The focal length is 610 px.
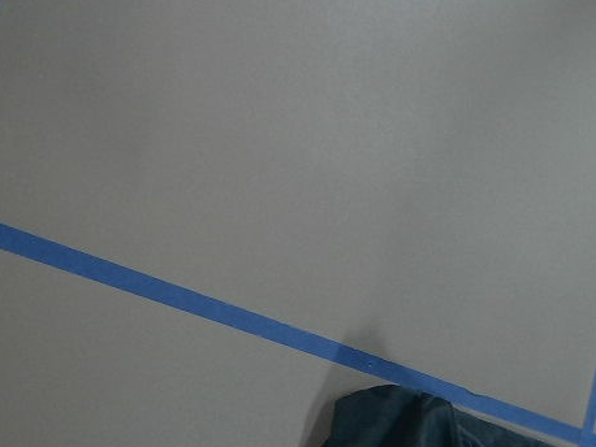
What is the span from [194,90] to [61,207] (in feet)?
0.27

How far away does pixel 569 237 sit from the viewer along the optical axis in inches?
15.03

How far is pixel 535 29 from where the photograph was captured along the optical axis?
1.228 feet

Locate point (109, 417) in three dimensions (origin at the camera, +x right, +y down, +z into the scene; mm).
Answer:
(-83, 86, 266)

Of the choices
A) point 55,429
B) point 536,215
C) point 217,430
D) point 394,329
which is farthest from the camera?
point 536,215

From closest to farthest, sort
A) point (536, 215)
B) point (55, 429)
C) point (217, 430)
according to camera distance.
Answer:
1. point (55, 429)
2. point (217, 430)
3. point (536, 215)

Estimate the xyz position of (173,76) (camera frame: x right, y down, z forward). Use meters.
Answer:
(-0.058, -0.069, 0.281)

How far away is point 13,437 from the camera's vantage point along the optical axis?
25.0 centimetres

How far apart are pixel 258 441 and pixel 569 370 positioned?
207 mm

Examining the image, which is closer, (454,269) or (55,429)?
(55,429)

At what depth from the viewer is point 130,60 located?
0.27m

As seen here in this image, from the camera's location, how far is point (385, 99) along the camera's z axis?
0.33m

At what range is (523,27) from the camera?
0.37 m

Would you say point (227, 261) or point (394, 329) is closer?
point (227, 261)

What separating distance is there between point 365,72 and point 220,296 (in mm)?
142

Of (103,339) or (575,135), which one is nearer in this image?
(103,339)

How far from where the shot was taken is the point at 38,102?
0.842 ft

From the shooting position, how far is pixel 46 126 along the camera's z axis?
25.8 cm

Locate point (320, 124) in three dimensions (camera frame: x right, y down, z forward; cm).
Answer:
(1.2, -5.1, 31.2)

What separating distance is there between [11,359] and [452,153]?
247mm

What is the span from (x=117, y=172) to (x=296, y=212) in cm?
8.9

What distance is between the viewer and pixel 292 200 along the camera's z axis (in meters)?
0.30

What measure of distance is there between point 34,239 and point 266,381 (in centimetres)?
12.6
